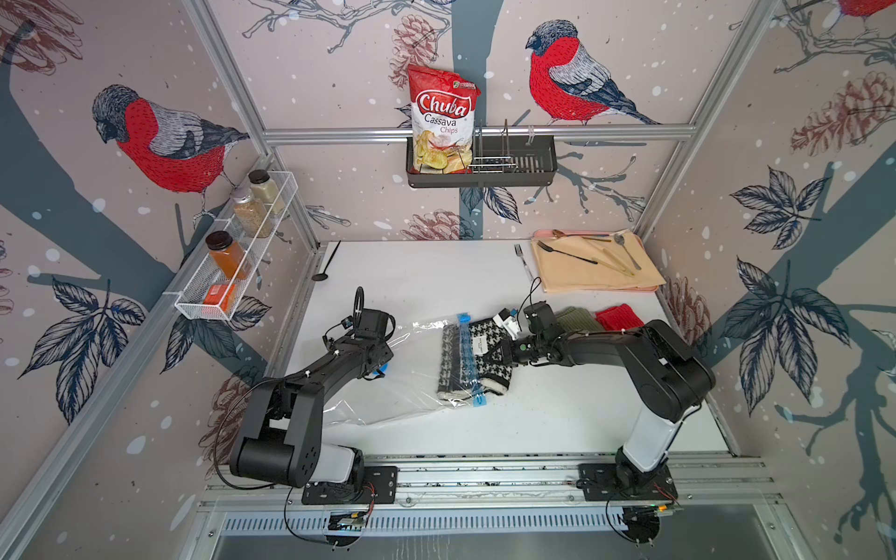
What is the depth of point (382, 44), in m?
0.81
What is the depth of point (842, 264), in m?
0.61
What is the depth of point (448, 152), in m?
0.87
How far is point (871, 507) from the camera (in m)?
0.57
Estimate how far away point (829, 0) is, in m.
0.62
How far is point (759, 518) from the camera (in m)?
0.71
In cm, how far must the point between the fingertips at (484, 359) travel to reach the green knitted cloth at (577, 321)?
29.1
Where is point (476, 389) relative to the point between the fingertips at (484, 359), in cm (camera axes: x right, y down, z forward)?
-2.5, 6.0, -6.3
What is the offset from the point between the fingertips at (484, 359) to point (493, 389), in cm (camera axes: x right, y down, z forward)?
1.7, 5.4, -7.9
